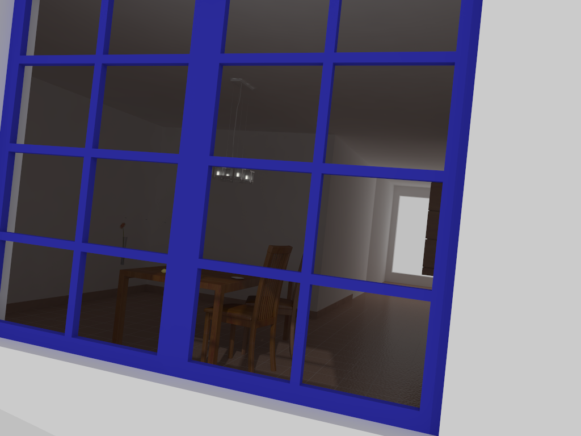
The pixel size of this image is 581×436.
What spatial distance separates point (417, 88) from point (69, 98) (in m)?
3.95

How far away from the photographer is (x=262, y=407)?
1.46 meters

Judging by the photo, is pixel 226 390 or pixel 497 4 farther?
pixel 226 390

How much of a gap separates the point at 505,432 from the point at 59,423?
138cm

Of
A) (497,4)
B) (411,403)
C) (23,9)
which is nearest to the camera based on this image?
(497,4)

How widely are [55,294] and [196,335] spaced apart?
1964 mm

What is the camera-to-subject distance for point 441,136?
6177 mm

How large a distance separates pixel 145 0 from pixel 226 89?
1.97 m

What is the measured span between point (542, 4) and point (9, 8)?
1.85 metres

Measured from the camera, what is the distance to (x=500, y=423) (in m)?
1.26

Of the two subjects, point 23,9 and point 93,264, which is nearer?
point 23,9

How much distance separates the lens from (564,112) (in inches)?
48.9

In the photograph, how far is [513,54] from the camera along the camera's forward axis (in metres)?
1.29

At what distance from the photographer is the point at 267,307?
4096 millimetres

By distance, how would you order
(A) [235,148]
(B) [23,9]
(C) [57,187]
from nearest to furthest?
(B) [23,9]
(C) [57,187]
(A) [235,148]

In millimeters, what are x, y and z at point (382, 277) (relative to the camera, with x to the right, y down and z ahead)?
(2319, 1505, 12655)

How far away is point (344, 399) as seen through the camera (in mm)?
1469

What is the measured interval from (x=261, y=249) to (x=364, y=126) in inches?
88.1

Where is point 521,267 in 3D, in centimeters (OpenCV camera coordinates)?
(58, 12, 126)

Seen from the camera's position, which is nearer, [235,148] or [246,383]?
[246,383]

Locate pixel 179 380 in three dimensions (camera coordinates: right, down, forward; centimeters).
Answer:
(-36, 52, 162)

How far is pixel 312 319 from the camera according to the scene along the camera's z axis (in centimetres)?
668

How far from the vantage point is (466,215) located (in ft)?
4.28
